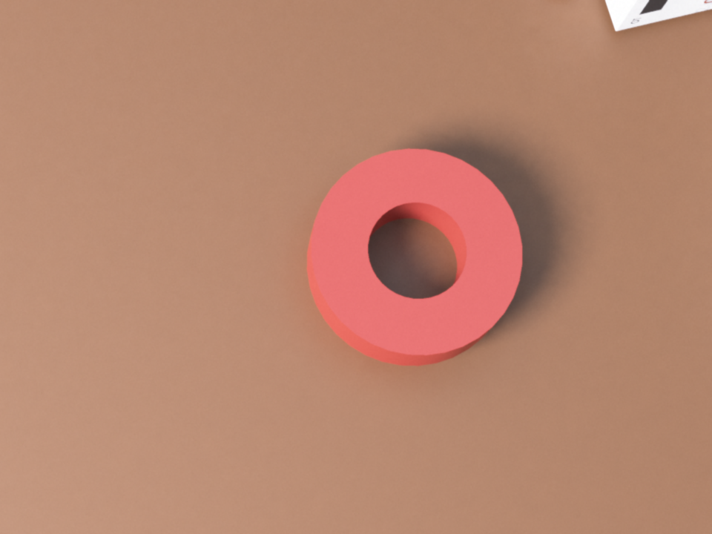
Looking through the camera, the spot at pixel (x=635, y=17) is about 54cm away.
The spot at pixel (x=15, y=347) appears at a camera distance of 50cm.
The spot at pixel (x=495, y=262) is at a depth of 50cm.
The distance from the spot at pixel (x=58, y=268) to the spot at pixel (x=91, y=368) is 4cm.
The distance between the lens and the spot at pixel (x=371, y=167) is 51cm.
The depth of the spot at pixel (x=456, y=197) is 51cm.
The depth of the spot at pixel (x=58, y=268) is 51cm.
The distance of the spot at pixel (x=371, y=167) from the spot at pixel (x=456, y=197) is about 3cm.
